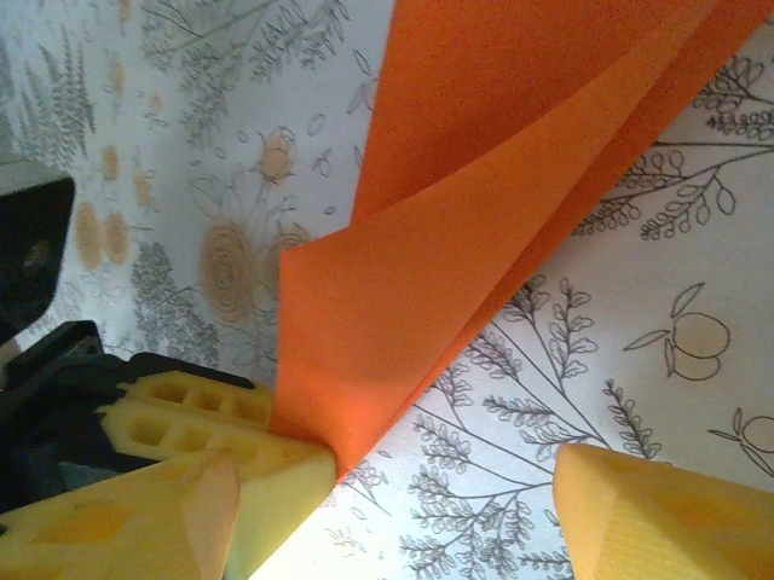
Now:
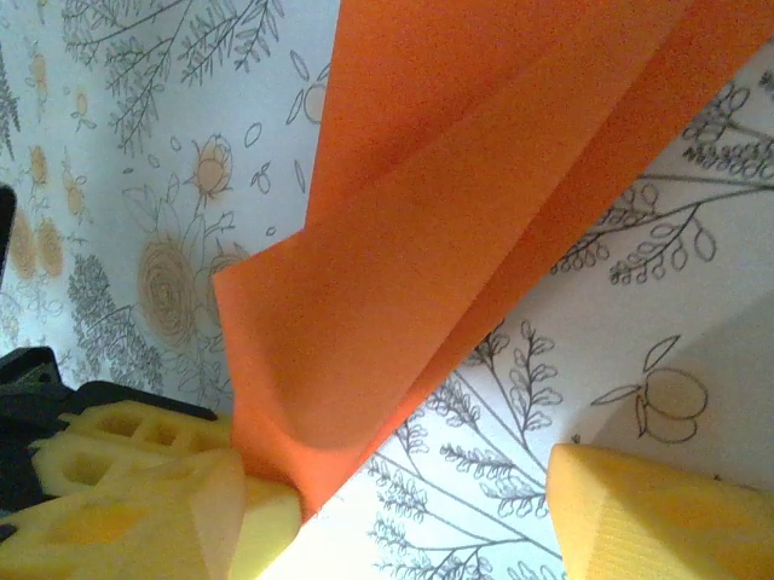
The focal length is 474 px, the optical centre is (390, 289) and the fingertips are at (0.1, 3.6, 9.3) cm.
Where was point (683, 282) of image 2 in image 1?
[707, 235]
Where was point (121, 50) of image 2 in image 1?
[196, 55]
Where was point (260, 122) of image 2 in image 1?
[323, 113]
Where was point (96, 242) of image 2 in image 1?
[160, 230]
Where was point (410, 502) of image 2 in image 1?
[454, 453]
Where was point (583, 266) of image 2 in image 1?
[617, 225]
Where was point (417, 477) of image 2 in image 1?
[461, 430]
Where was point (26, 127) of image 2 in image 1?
[100, 129]
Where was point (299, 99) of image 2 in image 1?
[360, 92]
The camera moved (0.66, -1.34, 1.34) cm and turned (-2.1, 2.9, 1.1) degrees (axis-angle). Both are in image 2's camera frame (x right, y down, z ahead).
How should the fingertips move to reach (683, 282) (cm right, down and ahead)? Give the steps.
Same point in image 1: (707, 235)
Lens distortion: small
With the camera's turn undone = (707, 235) rotated by (2.1, -2.9, -1.1) degrees = (674, 214)
Parallax in y = 214 - 282 = -68 px
Pixels from centre = 214 - 289 = -75 px
Depth = (focal length × move down - pixels from centre × move ahead) / parallax = (474 × (-1.34) - (-75) × 1.34) / (-68) = (-635.16 - (-100.5)) / (-68) = -534.66 / (-68) = 7.9 cm
Right of the camera = (x - centre x) × depth / focal length = (683 - 390) × 7.9 / 474 = 4.9 cm
Down from the camera = (y - centre y) × depth / focal length = (282 - 289) × 7.9 / 474 = -0.1 cm
From the fingertips = (right, down, depth) - fingertips = (4.9, -0.1, 7.9) - (0.1, 3.6, 9.3) = (4.8, -3.7, -1.4) cm
Between the fingers? no
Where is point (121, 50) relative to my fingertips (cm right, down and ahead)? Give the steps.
Same point in image 1: (196, 55)
Lens distortion: small
With the camera's turn undone = (196, 55) rotated by (2.1, -2.9, -1.1) degrees = (158, 31)
Parallax in x = 158 - 121 = 37 px
Pixels from centre = 158 - 390 = -232 px
Depth = (focal length × move right - pixels from centre × move ahead) / parallax = (474 × 0.66 - (-232) × 1.34) / 37 = (312.84 - (-310.88)) / 37 = 623.72 / 37 = 16.9 cm
Right of the camera ≈ -9.7 cm
Down from the camera ≈ -8.7 cm
From the fingertips = (right, down, depth) - fingertips = (-9.7, -8.7, 16.9) - (0.1, 3.6, 9.3) = (-9.8, -12.3, 7.6) cm
Between the fingers? no
